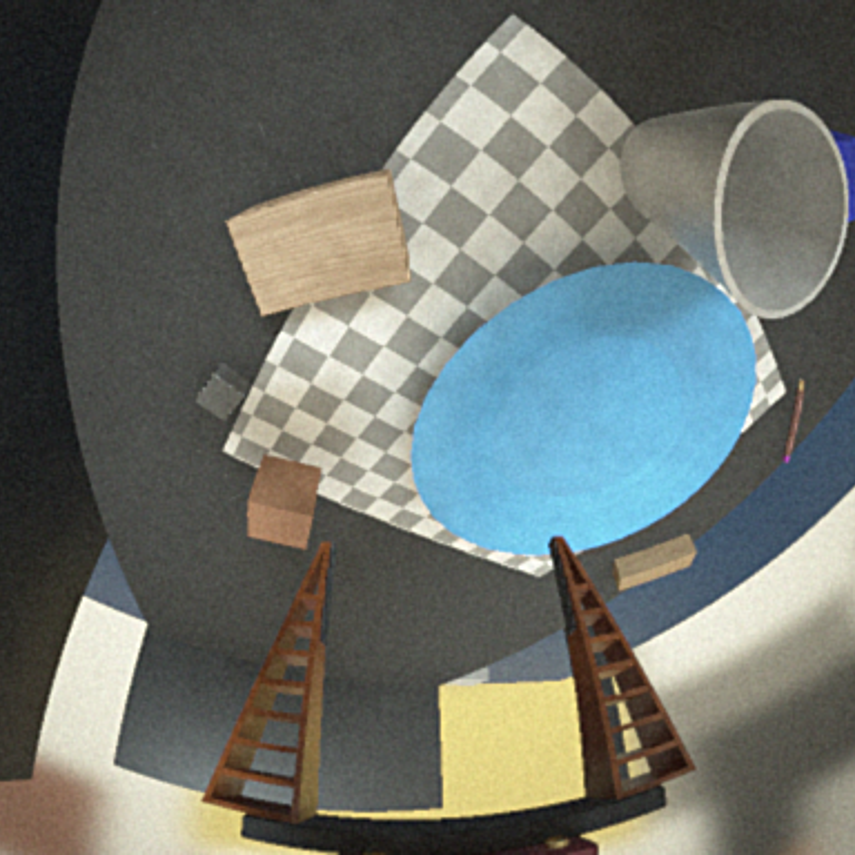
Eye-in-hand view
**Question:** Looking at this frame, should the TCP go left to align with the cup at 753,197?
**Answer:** No

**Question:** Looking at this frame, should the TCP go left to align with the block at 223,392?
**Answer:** Yes

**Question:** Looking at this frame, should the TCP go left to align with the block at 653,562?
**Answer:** No

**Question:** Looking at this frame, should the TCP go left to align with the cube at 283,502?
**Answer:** Yes

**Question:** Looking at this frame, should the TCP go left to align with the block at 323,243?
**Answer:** Yes

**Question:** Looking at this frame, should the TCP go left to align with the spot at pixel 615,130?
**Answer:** No

